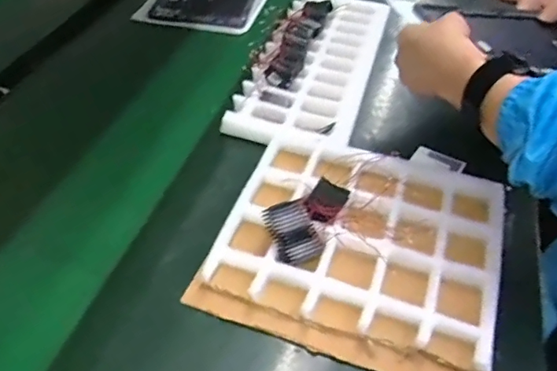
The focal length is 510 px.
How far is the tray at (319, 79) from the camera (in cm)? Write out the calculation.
Edge pixels: (220, 131), (387, 7)
Real size ~ 29.1 cm
Size in pixels = sqrt((387 - 220)**2 + (131 - 7)**2) = 208 px
Depth = focal length * real size / size in pixels = 510 * 29.1 / 208 = 71.4 cm
